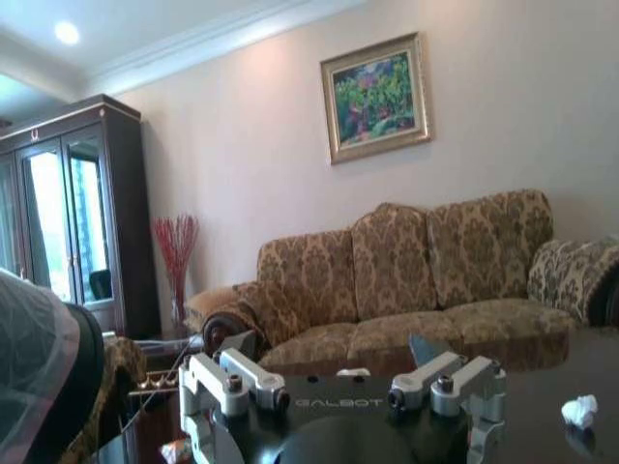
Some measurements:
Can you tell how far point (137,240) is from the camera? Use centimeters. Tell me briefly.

The z-distance from the camera to point (137,240) is 284.5cm.

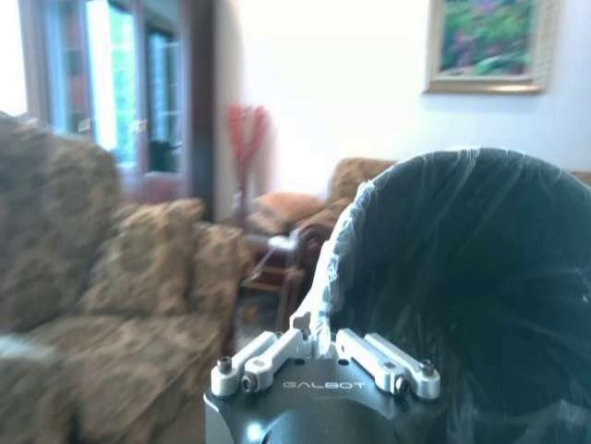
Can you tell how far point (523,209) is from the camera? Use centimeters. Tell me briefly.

The z-distance from the camera to point (523,209) is 19.7cm.

